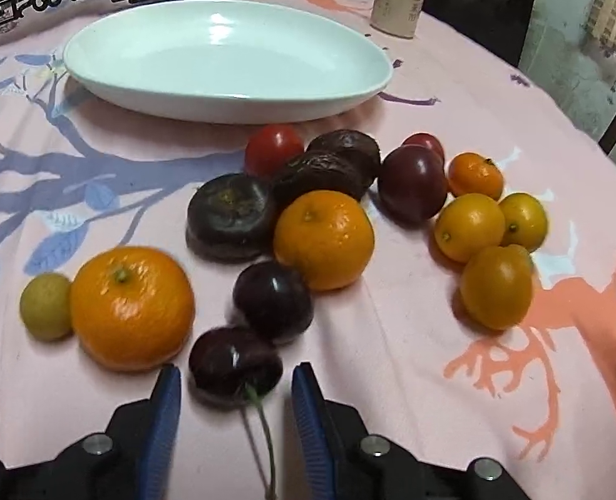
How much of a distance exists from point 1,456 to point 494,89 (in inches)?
20.42

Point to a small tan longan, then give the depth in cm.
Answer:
(44, 306), 11.2 cm

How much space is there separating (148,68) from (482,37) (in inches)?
73.11

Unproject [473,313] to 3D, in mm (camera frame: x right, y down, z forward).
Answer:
(77, 27, 163)

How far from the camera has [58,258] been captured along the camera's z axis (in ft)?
0.479

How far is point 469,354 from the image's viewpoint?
0.160m

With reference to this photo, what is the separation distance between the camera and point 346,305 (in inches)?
6.30

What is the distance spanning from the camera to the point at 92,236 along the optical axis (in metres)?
0.158

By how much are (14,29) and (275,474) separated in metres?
0.512

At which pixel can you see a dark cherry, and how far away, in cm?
[234, 368], 11.3 cm

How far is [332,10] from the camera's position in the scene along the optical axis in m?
0.491

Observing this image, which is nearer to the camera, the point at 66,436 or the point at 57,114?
the point at 66,436

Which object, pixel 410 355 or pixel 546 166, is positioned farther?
pixel 546 166

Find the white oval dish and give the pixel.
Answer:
(228, 59)

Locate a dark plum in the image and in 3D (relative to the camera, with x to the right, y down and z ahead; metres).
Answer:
[273, 300], at (-0.011, 0.017, 0.130)

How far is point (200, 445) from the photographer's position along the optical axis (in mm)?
113

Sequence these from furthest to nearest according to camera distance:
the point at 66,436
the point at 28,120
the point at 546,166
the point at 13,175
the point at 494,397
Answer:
the point at 546,166 → the point at 28,120 → the point at 13,175 → the point at 494,397 → the point at 66,436

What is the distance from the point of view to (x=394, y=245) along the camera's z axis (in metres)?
0.191

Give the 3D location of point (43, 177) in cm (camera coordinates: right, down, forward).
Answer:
(-14.5, -4.4, 17.6)

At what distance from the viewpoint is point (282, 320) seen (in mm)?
131

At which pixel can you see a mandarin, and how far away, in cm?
(133, 306), 10.9 cm

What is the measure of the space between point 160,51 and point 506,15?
1764mm
